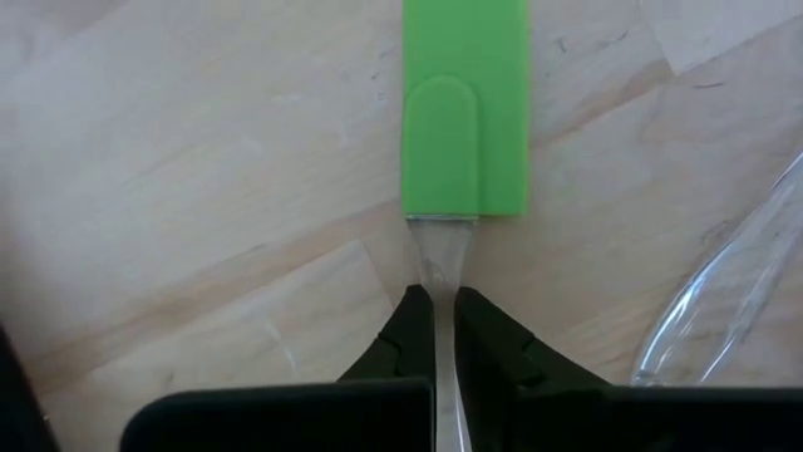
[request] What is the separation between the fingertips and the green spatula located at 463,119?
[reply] Approx. 47 millimeters.
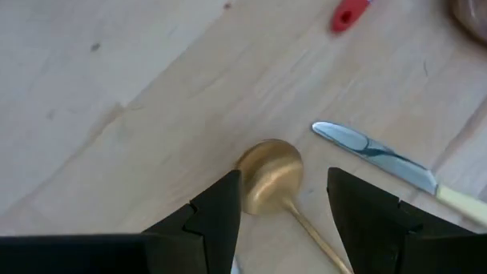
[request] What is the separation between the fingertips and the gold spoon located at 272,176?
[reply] Approx. 45 millimeters.
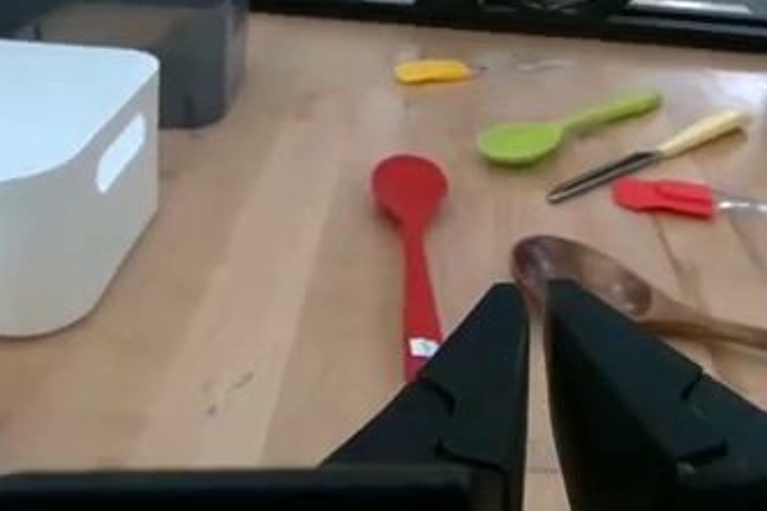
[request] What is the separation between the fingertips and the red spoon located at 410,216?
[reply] Approx. 295 millimeters.
